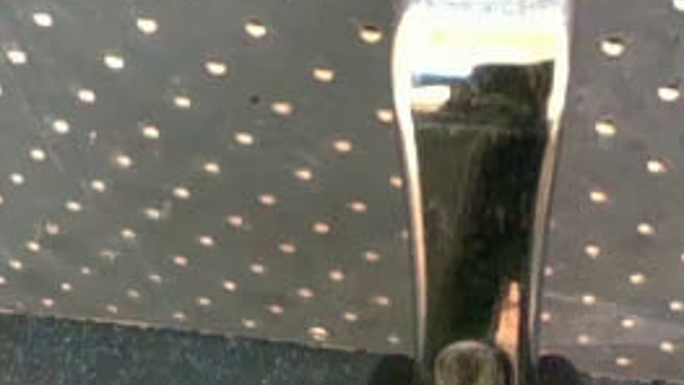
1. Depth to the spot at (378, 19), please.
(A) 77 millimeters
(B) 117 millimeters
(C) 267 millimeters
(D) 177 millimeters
D
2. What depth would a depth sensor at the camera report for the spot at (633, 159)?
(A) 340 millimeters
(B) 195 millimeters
B
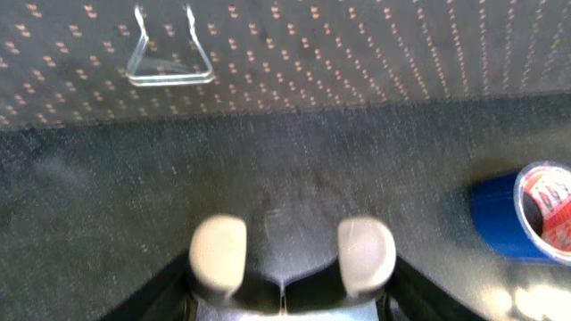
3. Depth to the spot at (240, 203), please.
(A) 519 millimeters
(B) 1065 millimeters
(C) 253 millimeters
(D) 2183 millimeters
C
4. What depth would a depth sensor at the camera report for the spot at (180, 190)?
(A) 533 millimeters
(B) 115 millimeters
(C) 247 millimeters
C
